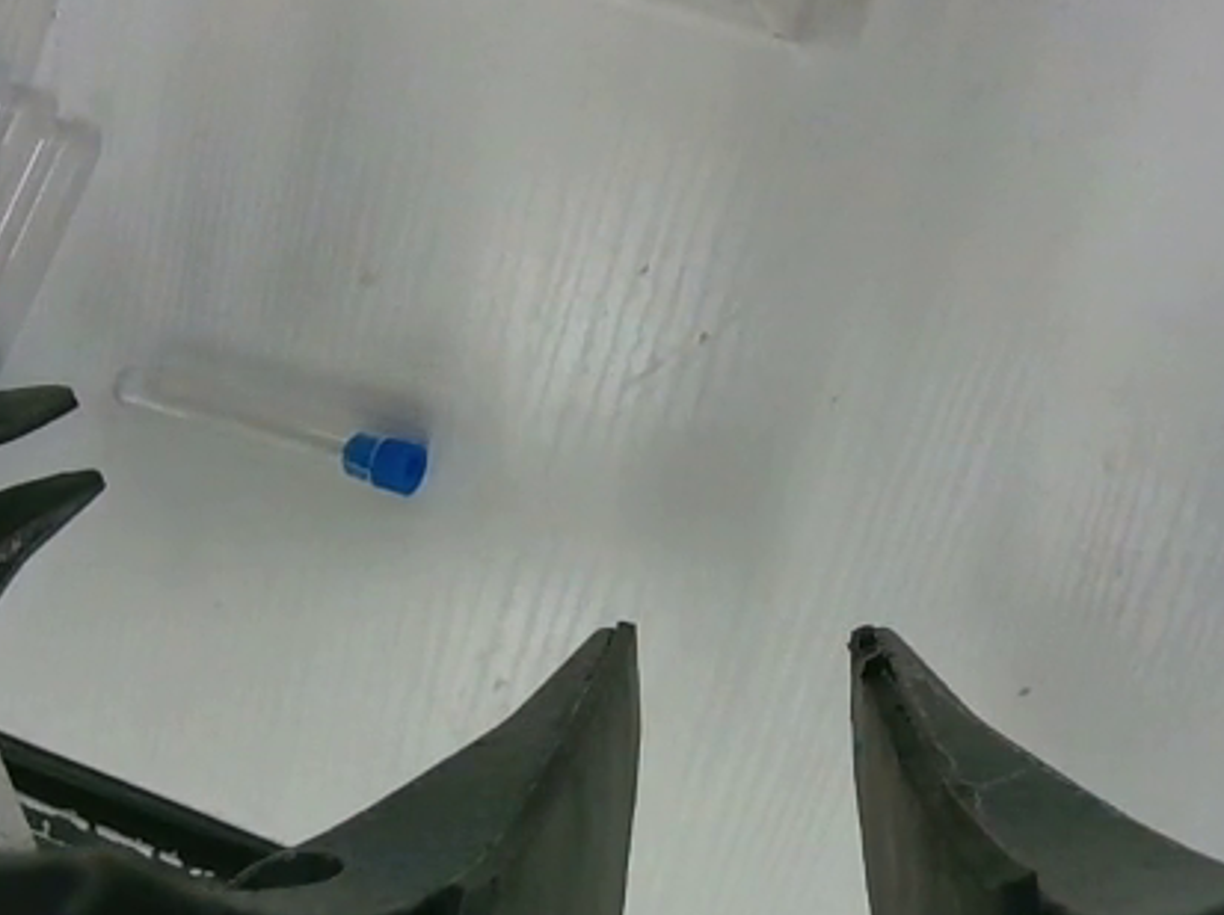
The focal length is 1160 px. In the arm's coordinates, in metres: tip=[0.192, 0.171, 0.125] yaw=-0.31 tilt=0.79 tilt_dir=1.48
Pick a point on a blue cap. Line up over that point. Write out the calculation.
Blue cap: at (386, 463)
Where the gripper would land: (858, 532)
Error right in the picture: about -0.112 m
Error up in the picture: about 0.015 m
Picture right, in the arm's axes = (cos(yaw), sin(yaw)) = (cos(-0.31), sin(-0.31)) = (0.952, -0.305)
Picture up, in the arm's axes = (-sin(yaw), cos(yaw)) = (0.305, 0.952)
Move = error right * picture right + error up * picture up = -0.112 * (0.952, -0.305) + 0.015 * (0.305, 0.952) = (-0.102, 0.048) m
Target = tip + move = (0.192, 0.171) + (-0.102, 0.048) = (0.090, 0.219) m
Length of the move = sqrt((-0.102)^2 + 0.048^2) = 0.113 m
Lined up already (within 0.02 m)? 0.113 >= 0.02, so no
